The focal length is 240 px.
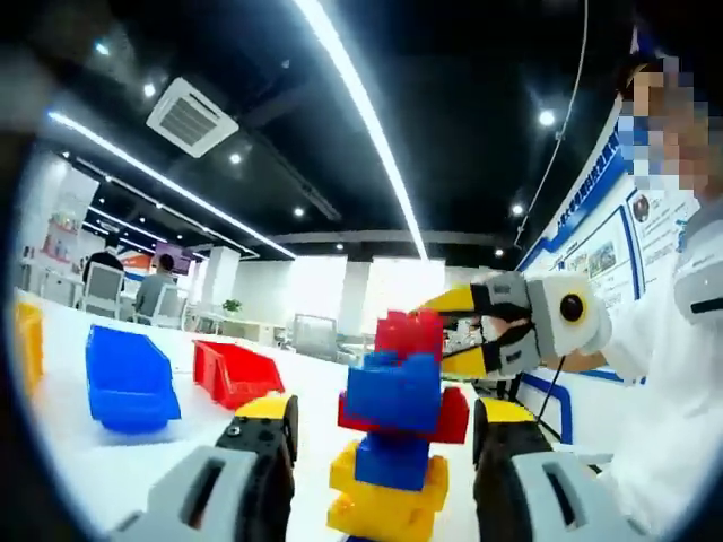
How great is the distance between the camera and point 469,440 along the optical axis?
290 millimetres

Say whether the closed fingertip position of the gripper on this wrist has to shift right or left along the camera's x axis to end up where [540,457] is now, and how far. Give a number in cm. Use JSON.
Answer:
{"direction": "right", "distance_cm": 5.1}

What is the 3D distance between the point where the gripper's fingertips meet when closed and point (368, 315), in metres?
4.766

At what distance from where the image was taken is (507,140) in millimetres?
1886

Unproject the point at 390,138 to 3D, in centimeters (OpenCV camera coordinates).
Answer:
(13.7, -166.0, 221.4)

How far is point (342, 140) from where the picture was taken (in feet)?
7.464

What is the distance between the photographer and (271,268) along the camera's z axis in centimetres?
566.3

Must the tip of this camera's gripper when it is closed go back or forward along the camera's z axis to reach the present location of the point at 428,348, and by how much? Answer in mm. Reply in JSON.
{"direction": "back", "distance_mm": 25}

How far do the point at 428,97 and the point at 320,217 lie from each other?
9.744 ft

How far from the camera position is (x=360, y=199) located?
3.492 m

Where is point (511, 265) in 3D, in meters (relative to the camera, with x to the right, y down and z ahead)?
(2.871, -0.540, 4.560)

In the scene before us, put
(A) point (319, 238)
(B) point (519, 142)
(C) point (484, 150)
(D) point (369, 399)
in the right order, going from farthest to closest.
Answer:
(A) point (319, 238) > (C) point (484, 150) > (B) point (519, 142) > (D) point (369, 399)

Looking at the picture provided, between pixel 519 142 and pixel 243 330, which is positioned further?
pixel 243 330

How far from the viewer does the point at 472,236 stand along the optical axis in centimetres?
395.7

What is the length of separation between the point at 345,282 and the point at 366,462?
518.9cm

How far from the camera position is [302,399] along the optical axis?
1.363ft

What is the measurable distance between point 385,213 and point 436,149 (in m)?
1.659

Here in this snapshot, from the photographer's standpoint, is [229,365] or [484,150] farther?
[484,150]

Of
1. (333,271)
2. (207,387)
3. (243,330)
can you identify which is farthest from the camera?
(333,271)

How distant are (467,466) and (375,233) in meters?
4.423

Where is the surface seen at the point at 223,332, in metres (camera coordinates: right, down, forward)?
(-2.954, 0.793, 3.832)

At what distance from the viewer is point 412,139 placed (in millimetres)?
2200

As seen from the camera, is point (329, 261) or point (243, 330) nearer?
point (243, 330)

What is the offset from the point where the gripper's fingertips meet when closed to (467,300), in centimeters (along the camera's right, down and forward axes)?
(6.5, -4.3, 3.5)

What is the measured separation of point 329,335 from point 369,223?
2.531m

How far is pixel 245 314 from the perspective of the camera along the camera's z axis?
533.5cm

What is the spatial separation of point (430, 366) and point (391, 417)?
21 millimetres
